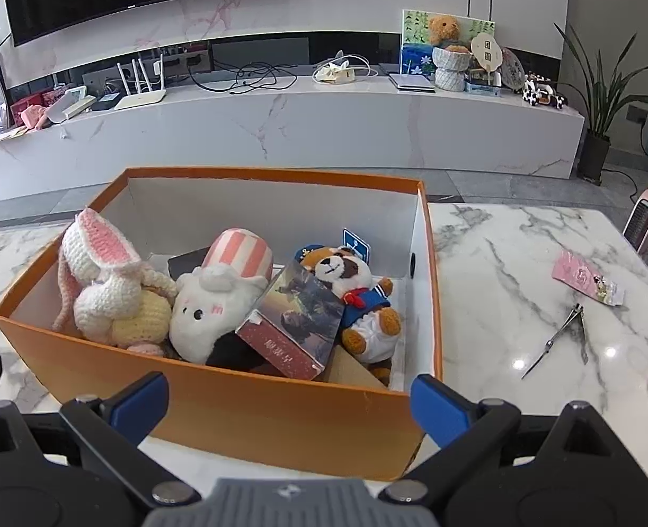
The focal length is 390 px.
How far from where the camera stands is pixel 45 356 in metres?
0.221

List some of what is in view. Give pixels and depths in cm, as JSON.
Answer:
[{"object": "pink card", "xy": [586, 284], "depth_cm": 40.3}]

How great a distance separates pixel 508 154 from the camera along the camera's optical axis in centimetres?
147.7

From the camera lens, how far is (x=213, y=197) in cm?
38.4

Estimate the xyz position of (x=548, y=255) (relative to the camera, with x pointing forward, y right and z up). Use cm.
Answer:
(44.8, 28.5, 1.4)

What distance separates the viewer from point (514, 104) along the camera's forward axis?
134.9 centimetres

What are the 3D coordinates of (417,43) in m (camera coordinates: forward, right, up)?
(1.379, 0.379, 0.875)

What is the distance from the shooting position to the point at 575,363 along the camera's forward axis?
31.1 cm

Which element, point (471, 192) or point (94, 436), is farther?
point (471, 192)

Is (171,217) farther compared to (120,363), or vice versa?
(171,217)

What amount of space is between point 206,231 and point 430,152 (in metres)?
1.247

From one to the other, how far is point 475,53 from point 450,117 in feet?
1.068

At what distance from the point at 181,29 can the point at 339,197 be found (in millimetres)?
1497

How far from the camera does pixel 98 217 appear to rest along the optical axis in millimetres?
271

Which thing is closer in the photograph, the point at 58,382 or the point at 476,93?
the point at 58,382

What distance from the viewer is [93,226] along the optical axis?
0.264 meters

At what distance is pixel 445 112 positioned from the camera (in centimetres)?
136.0

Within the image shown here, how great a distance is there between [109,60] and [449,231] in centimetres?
170.9
